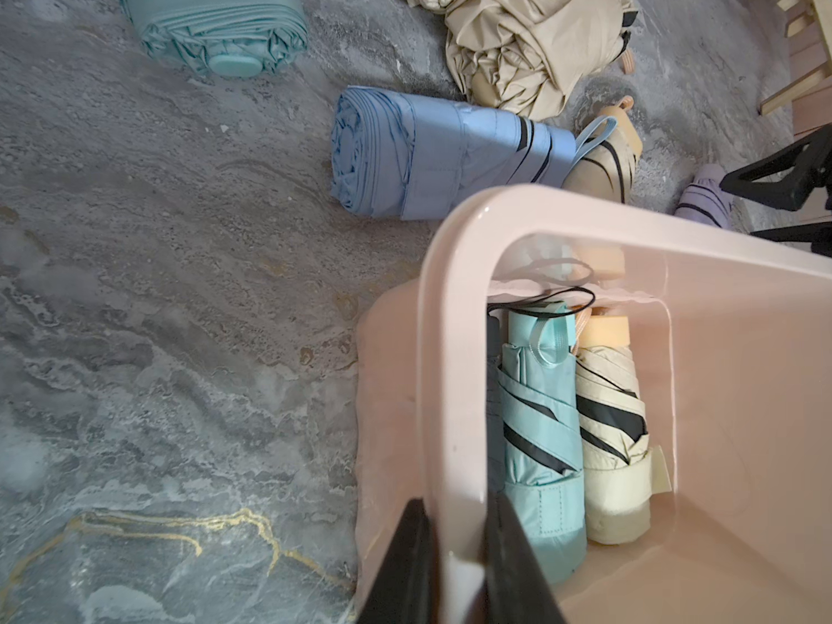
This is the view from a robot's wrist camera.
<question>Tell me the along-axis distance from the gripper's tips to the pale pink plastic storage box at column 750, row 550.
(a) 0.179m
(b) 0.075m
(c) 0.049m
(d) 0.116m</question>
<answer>b</answer>
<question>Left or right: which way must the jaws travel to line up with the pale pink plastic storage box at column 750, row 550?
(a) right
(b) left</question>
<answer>a</answer>
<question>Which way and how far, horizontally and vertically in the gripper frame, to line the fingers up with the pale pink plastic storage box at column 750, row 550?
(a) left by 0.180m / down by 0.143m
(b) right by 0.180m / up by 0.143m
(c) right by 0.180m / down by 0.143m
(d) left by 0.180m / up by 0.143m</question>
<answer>c</answer>
